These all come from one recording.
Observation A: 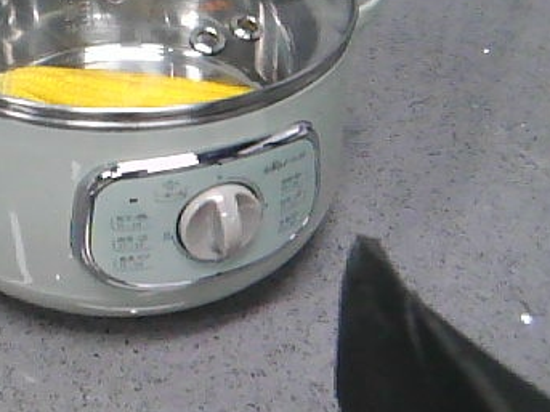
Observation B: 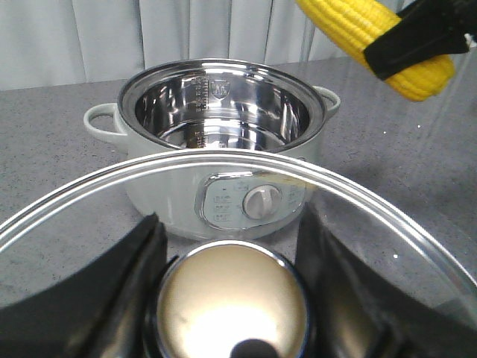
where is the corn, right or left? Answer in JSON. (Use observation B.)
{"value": "right"}
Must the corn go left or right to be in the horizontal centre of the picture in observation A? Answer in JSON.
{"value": "right"}
